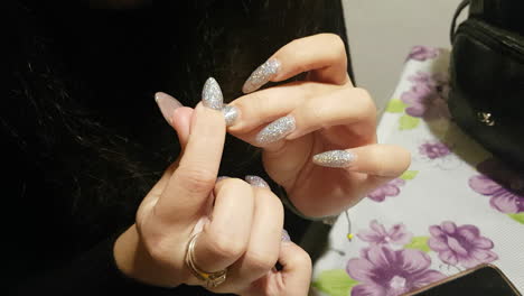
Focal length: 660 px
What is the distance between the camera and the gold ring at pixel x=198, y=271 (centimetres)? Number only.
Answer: 23.9
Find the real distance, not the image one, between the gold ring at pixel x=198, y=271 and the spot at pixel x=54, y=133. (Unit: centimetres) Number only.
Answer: 8.2
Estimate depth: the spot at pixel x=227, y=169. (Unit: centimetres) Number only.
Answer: 32.0
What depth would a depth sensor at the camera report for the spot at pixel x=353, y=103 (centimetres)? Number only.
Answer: 26.6
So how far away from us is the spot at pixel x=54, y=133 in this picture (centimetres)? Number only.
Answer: 26.3
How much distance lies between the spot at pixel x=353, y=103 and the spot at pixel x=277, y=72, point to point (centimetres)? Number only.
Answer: 3.3
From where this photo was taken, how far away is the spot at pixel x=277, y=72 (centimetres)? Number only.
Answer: 26.5
